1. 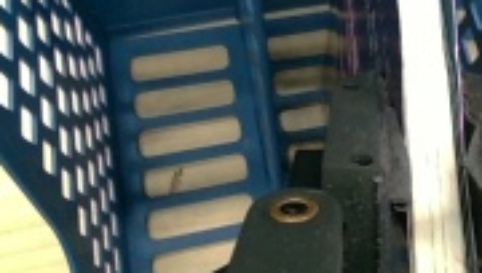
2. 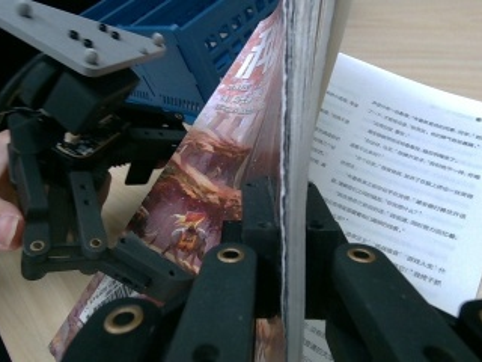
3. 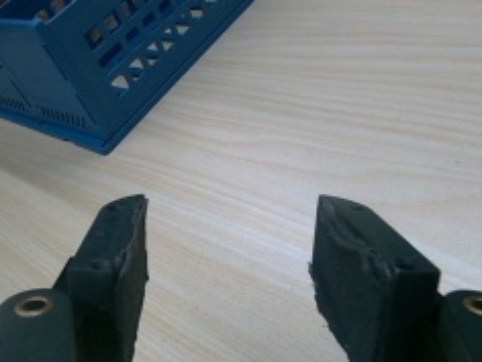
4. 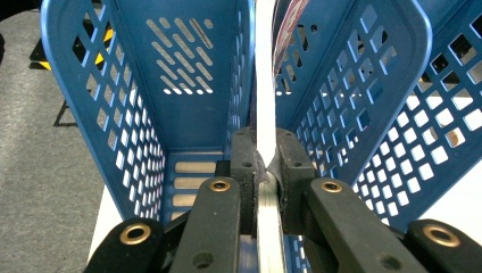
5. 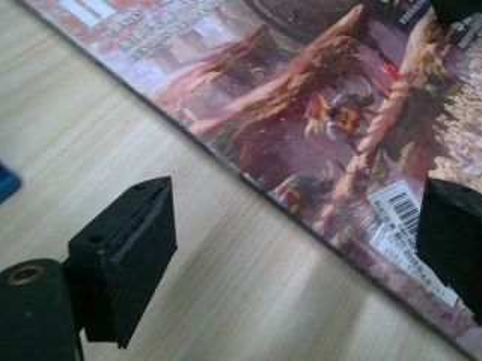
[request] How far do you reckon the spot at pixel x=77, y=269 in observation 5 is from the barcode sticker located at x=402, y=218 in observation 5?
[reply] approx 11.6cm
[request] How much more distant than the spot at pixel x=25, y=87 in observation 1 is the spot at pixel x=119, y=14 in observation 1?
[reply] Depth difference is 12.8cm.
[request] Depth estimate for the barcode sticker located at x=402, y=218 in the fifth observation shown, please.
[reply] 12.8cm from the camera.
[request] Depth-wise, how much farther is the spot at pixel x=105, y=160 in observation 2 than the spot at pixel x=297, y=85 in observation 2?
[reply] It's 12.1cm farther away.
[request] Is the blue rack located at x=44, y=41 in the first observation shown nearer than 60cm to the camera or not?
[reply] yes
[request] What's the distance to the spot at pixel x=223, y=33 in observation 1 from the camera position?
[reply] 37.5cm from the camera.
